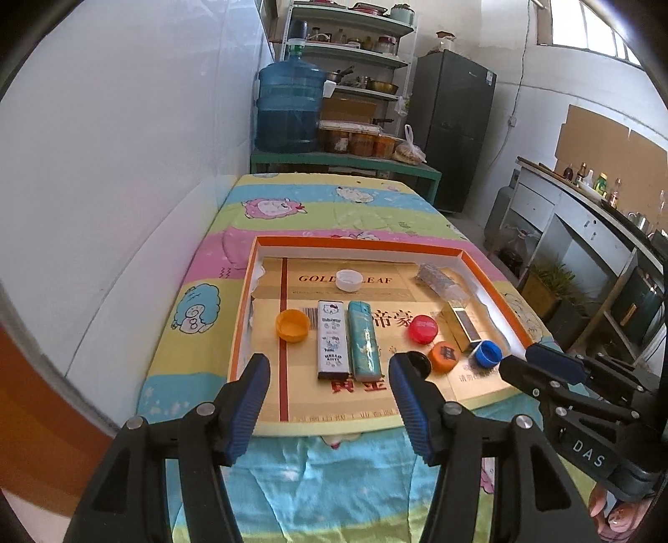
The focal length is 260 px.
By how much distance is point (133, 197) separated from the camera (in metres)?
0.164

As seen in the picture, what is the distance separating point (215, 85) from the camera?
1.025 feet

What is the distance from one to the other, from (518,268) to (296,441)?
5.290 feet

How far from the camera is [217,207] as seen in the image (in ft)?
1.492

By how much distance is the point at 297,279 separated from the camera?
0.297m

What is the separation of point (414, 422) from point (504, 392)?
0.538 ft

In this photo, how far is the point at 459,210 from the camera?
2.110 meters

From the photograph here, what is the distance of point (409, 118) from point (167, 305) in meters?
2.278

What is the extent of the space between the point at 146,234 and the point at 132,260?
36 millimetres

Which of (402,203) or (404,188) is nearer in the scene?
(402,203)

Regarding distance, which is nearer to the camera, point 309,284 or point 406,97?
point 309,284

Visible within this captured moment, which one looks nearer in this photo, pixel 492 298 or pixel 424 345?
pixel 424 345

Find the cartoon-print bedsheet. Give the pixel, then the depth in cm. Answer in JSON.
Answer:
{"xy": [292, 209], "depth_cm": 46.6}

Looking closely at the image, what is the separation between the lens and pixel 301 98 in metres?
0.770

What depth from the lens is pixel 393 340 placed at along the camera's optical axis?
0.789ft

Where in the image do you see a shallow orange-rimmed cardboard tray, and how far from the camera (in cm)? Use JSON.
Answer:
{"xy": [403, 399], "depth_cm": 9.4}

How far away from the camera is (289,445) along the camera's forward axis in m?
0.157

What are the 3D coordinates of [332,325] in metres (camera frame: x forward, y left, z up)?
(0.229, -0.001, -0.030)

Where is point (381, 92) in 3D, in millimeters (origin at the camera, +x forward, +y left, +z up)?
(1531, -397, 1553)
